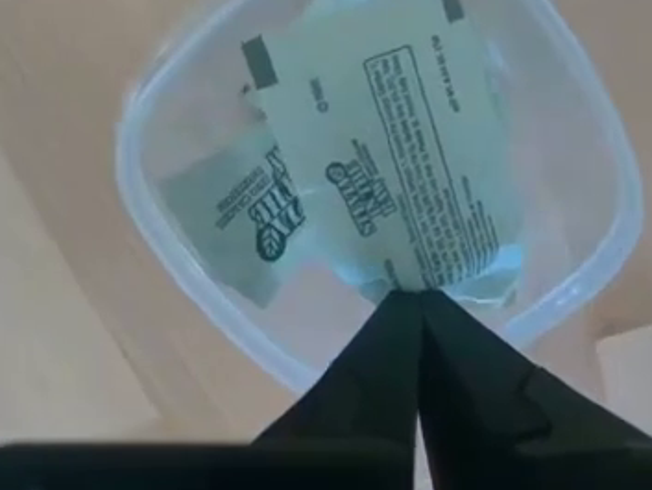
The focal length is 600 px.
The camera is separated from point x=632, y=313 by 0.18 meters.
The camera sees the bin at x=167, y=97 at a depth of 0.16 meters.
The distance from the camera to point x=193, y=49 is 0.15 meters.
The range from the camera to point x=143, y=363 is 0.20 meters.
Of point x=636, y=267 and point x=457, y=187, nearest the camera position is point x=457, y=187.
The distance separating point x=457, y=187 and the bin at x=167, y=97 is roughly 0.09 meters.
The direct distance between point x=193, y=49 and point x=636, y=267 works out to 0.14 meters.
As far as I can tell, point x=527, y=154 is 0.16 meters from the camera.
